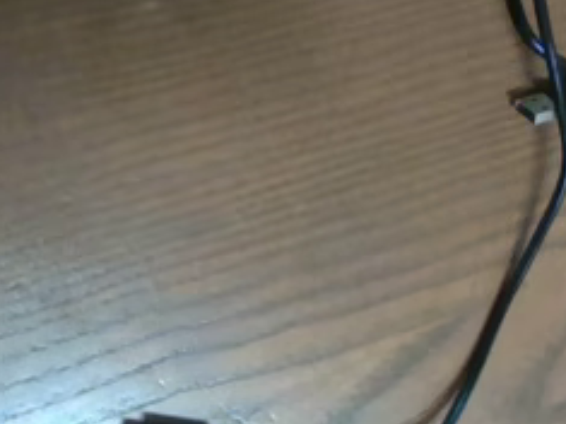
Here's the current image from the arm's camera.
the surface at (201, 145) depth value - 24.5 centimetres.
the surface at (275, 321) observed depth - 25.4 centimetres.
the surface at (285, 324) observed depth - 25.6 centimetres.
